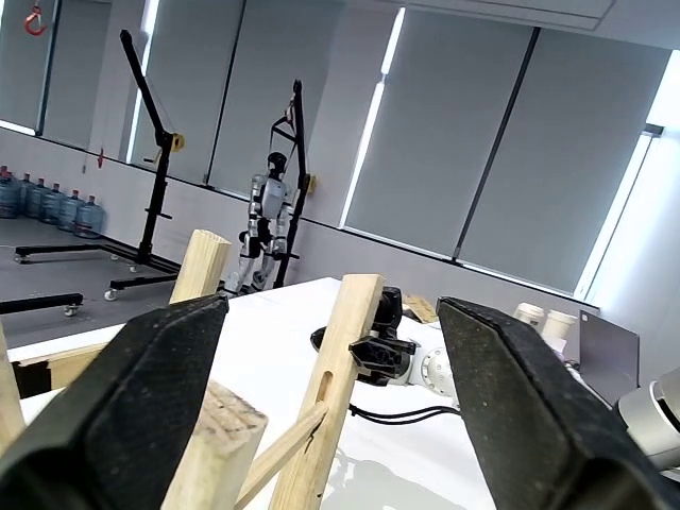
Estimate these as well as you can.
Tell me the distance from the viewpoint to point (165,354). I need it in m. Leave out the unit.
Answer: 0.065
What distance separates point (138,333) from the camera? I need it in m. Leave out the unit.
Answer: 0.065
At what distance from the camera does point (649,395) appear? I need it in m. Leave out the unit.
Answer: 0.294
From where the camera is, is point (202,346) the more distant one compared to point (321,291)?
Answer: no
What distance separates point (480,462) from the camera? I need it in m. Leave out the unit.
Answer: 0.074
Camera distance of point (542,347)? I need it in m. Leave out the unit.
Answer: 0.064
